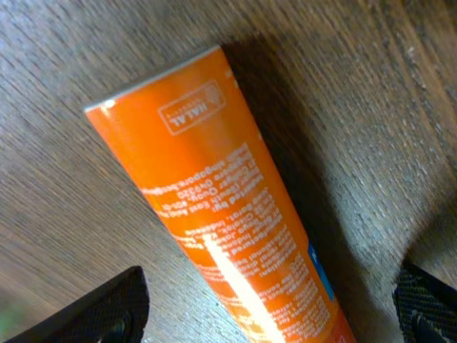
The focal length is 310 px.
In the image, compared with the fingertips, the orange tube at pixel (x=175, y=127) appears higher.
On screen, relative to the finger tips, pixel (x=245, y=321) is lower.
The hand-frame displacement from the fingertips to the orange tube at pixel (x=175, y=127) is 1.5 centimeters to the left, 5.6 centimeters up and 2.1 centimeters back.
